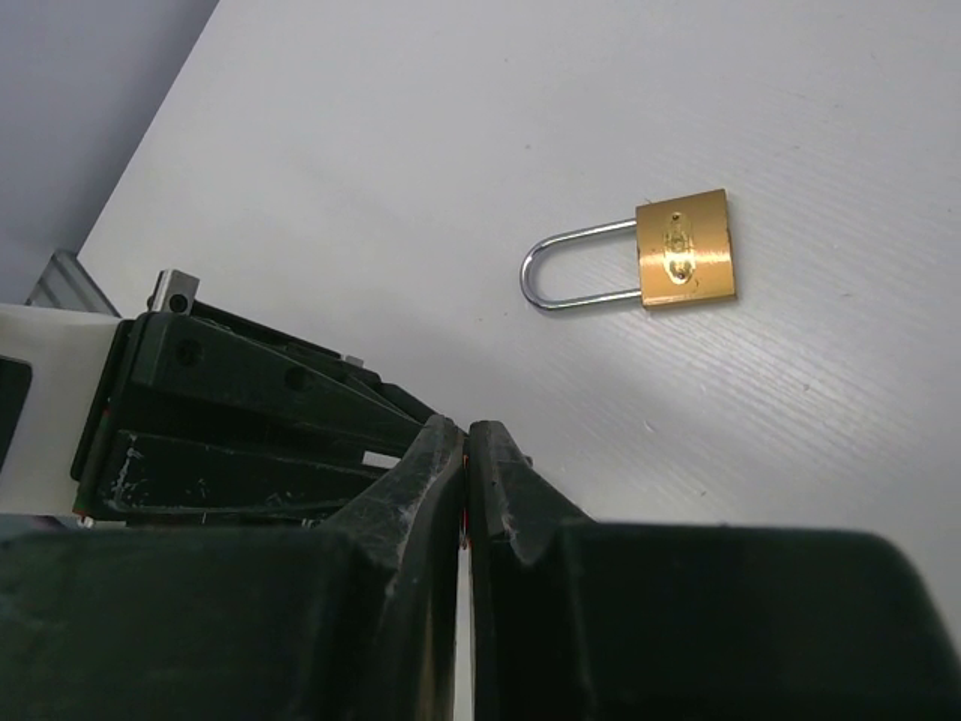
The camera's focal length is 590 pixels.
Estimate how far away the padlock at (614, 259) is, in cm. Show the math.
Physical size ≈ 11.4 cm
Endpoints: (522, 272), (730, 243)
Size in the image = √((730 - 522)² + (272 - 243)²) = 210 px
Distance = focal length × physical size / size in the image = 590 × 11.4 / 210 = 32.0 cm
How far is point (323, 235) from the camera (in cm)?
43.9
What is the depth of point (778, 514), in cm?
26.5
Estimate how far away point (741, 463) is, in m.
0.277
